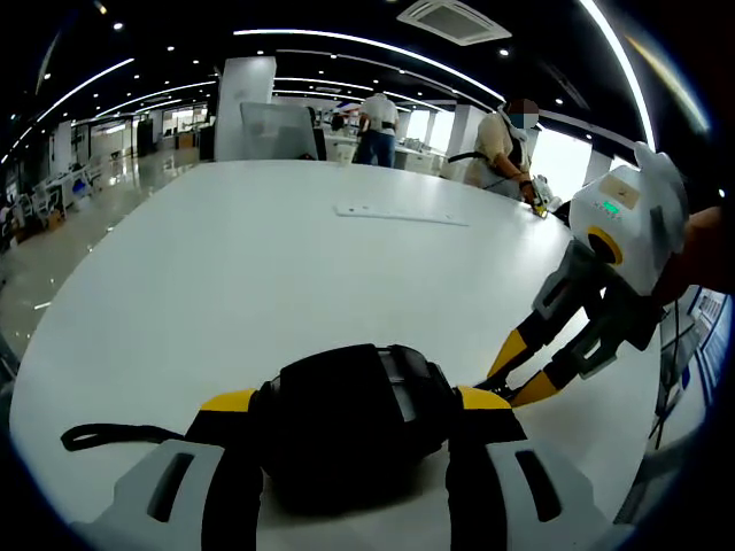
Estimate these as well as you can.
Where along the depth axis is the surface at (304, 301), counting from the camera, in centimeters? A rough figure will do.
23 centimeters

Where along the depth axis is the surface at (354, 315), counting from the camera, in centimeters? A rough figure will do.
23 centimeters

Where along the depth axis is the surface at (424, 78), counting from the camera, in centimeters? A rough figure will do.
381 centimeters

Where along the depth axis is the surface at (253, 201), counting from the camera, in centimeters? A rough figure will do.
43 centimeters

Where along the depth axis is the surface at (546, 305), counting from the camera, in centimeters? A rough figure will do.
15 centimeters

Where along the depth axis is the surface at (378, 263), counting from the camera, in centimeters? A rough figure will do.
31 centimeters

